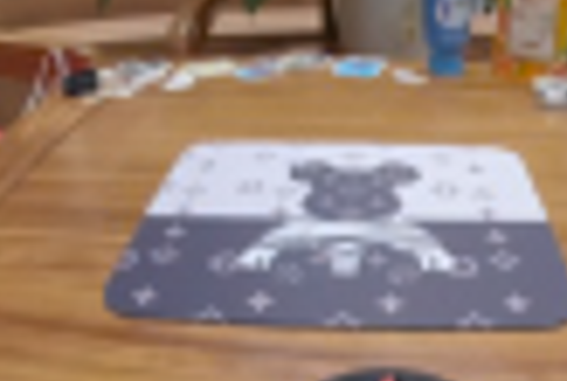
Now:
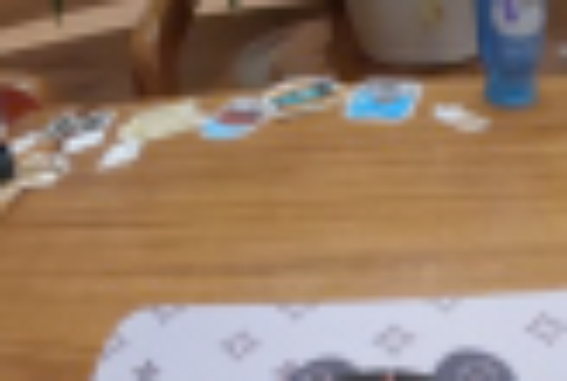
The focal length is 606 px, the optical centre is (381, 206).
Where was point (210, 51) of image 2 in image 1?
hidden
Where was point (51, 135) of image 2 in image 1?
[121, 71]
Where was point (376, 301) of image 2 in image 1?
[345, 145]
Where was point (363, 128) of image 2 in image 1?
[345, 80]
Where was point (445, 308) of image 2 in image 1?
[385, 148]
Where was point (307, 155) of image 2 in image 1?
[308, 89]
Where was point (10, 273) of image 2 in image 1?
[106, 132]
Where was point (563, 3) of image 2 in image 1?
hidden
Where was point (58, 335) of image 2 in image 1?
[147, 155]
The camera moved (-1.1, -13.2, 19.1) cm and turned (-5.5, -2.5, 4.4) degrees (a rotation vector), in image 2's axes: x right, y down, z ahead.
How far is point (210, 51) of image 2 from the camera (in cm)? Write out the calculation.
Match in image 1: hidden, so can't triangulate
Depth by eye ≈ 134.2 cm
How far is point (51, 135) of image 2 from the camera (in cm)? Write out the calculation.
Match in image 1: (121, 71)
Lens distortion: too large to triangulate
Depth by eye ≈ 43.8 cm
